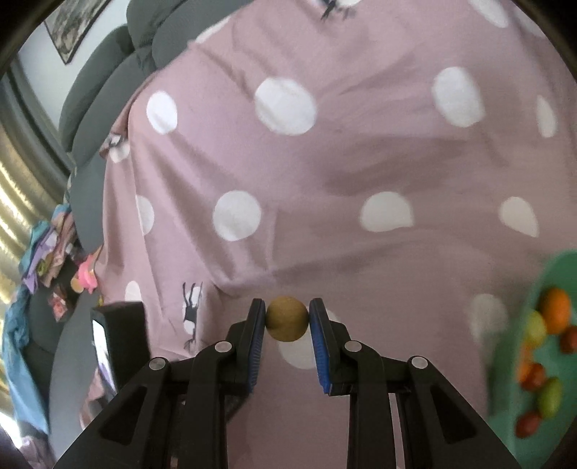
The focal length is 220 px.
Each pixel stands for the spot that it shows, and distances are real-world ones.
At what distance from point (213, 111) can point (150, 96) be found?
135 mm

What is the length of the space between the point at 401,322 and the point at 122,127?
0.514 meters

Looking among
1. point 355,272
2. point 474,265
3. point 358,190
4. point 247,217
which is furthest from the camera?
point 247,217

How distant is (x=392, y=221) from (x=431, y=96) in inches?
6.29

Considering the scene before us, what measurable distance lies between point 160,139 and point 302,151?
0.218m

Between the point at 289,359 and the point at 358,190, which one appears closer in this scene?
the point at 289,359

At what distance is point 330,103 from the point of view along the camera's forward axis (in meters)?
0.193

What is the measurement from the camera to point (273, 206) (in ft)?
0.962

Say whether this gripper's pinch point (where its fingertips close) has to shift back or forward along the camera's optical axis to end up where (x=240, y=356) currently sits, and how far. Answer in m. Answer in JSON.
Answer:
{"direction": "back", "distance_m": 0.054}

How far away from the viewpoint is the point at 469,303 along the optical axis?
139 mm

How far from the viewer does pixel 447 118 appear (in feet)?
0.542

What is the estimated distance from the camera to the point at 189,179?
0.288 meters

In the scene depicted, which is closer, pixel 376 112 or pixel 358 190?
pixel 376 112

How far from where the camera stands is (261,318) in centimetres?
10.6

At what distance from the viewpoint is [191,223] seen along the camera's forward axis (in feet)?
0.936

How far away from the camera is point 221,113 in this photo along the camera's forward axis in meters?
0.228

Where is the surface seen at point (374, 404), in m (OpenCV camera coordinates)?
(0.026, 0.046, 0.050)

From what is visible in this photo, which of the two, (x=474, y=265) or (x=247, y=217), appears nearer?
(x=474, y=265)

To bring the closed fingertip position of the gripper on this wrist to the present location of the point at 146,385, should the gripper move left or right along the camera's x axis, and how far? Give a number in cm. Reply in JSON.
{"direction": "left", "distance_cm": 4.8}

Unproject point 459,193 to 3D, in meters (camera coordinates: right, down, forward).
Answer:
(0.220, -0.068, 0.217)

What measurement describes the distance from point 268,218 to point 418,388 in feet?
0.854

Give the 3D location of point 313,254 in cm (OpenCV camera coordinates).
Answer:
(2.9, 0.8, 25.2)

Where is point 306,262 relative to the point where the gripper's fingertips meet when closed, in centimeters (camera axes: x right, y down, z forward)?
(2.0, -1.9, 12.3)

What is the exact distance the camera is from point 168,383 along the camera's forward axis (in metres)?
0.061

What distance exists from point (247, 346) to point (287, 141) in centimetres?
22.3

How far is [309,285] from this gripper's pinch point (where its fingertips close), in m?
0.131

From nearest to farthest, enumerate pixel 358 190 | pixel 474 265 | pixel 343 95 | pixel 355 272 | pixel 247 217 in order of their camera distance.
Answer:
pixel 474 265 < pixel 343 95 < pixel 355 272 < pixel 358 190 < pixel 247 217
